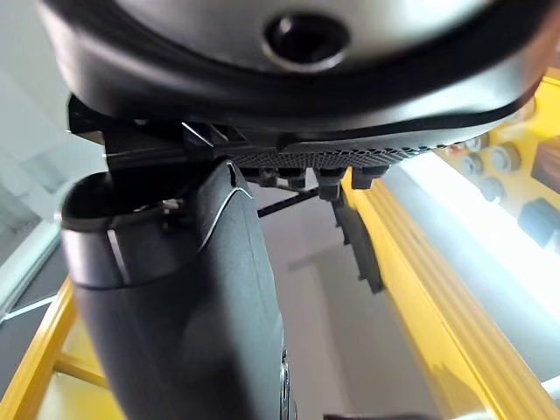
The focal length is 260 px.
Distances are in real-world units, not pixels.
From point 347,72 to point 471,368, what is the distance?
0.305 meters

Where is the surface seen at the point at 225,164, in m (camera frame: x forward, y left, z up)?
(0.072, 0.017, 0.014)

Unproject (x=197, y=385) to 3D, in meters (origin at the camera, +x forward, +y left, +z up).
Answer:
(0.061, 0.021, -0.040)

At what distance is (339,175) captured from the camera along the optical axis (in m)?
0.114

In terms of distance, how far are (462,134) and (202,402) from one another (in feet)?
0.295

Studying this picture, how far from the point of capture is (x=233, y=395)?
66mm

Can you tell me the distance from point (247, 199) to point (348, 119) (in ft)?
0.150

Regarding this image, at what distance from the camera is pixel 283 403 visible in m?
0.108

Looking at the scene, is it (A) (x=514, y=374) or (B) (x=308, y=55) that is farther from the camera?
(A) (x=514, y=374)

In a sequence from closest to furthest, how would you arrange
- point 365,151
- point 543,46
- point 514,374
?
point 543,46 < point 365,151 < point 514,374

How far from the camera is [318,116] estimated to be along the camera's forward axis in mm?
55

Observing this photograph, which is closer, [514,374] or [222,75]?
[222,75]

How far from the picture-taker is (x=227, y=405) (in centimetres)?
6.6

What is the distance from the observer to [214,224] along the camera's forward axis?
0.061 m

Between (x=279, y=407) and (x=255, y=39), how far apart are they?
11.3 centimetres

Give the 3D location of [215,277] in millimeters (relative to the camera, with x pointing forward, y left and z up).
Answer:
(60, 16, -15)

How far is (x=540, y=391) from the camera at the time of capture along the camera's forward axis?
8.36 inches

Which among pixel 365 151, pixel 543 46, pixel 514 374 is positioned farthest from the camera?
pixel 514 374

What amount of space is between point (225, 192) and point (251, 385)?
5.3 centimetres

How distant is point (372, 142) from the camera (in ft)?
0.218

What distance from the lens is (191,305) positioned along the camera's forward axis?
2.25 inches

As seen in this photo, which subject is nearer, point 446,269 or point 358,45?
point 358,45

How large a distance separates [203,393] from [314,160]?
0.229ft
